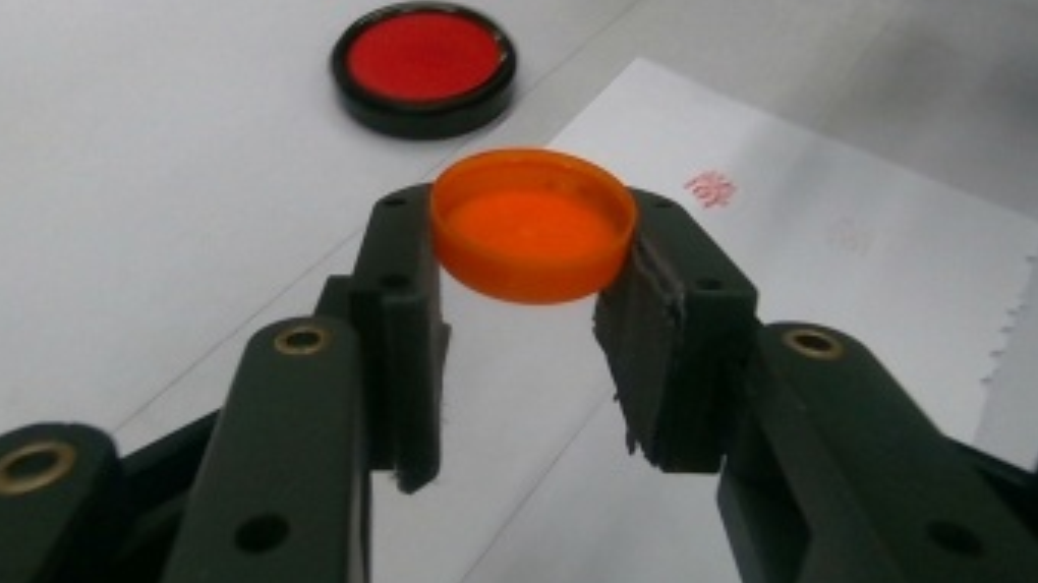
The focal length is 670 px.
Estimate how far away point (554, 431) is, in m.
0.17
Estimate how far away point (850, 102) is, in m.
0.25
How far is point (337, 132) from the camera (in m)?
0.24
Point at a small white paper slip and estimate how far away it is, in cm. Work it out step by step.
Pixel: (877, 254)
Endpoints: (550, 145), (1005, 333)
Size in pixels = √((1005 − 550)² + (333 − 145)²) = 492 px
True size ≈ 14.9 cm
Distance = focal length × true size ÷ size in pixels = 670 × 14.9 ÷ 492 = 20.3 cm
